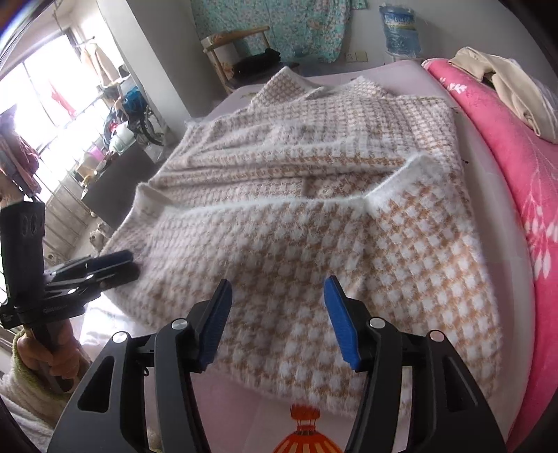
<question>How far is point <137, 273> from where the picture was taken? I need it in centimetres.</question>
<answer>I'd say 18.9 cm.</answer>
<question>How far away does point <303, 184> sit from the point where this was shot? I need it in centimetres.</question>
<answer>Its depth is about 20.3 cm.</answer>
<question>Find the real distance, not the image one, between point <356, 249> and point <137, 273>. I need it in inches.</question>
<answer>Roughly 8.4 in in a straight line.</answer>
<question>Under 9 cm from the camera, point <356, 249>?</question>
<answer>No.</answer>
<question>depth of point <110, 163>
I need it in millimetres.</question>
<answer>It's roughly 1007 mm from the lens.</answer>
